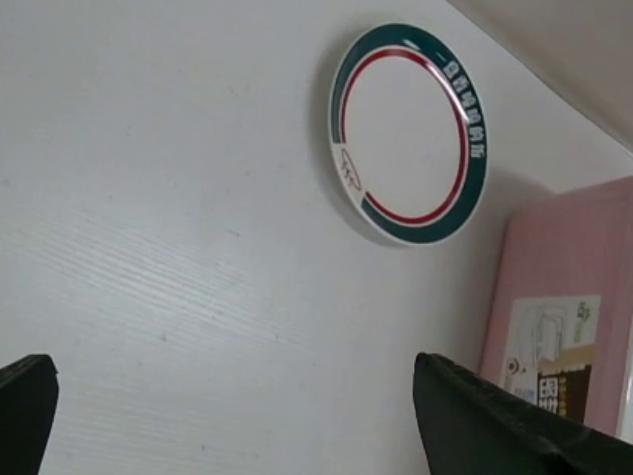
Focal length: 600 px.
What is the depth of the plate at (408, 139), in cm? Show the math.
True size ~ 17.5 cm
Edge pixels: (386, 25), (429, 242)
Apparent size = sqrt((429 - 386)**2 + (242 - 25)**2) = 221 px
Depth = focal length * true size / apparent size = 600 * 17.5 / 221 = 47.5 cm
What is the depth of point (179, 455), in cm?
39.5
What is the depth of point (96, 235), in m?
0.37
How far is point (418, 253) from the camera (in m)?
0.51
